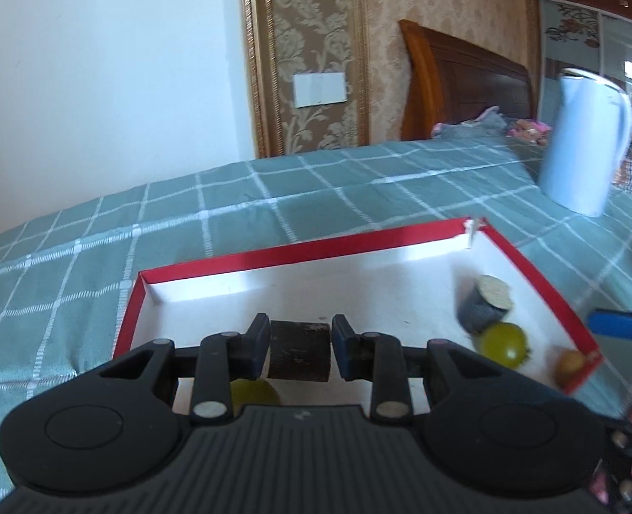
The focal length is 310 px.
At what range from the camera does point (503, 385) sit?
0.06m

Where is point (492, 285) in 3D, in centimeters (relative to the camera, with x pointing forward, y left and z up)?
(20.3, -13.0, -2.2)

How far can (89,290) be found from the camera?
251mm

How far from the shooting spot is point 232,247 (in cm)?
31.3

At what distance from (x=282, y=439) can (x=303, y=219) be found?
0.31m

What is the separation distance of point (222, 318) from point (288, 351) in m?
0.11

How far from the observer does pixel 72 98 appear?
451 mm

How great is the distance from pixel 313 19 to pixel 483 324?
79.6 cm

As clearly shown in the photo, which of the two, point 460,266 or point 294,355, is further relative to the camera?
point 460,266

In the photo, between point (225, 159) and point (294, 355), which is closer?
point (294, 355)

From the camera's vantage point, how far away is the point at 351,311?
0.23 meters

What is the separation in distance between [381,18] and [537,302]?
1.02 metres

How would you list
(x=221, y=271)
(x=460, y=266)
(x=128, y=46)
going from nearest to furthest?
(x=221, y=271), (x=460, y=266), (x=128, y=46)

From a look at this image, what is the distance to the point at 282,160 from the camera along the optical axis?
20.30 inches

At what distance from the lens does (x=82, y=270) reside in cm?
27.7

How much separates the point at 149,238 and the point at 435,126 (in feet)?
3.22

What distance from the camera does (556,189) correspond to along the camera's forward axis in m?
0.39

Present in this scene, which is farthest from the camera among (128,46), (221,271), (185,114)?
(185,114)

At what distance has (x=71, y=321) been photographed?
215mm

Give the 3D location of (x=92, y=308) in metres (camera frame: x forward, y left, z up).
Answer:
(0.231, 0.206, -0.050)

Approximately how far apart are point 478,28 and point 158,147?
1671 millimetres

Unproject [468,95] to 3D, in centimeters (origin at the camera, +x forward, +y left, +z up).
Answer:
(110.5, -67.4, 69.3)
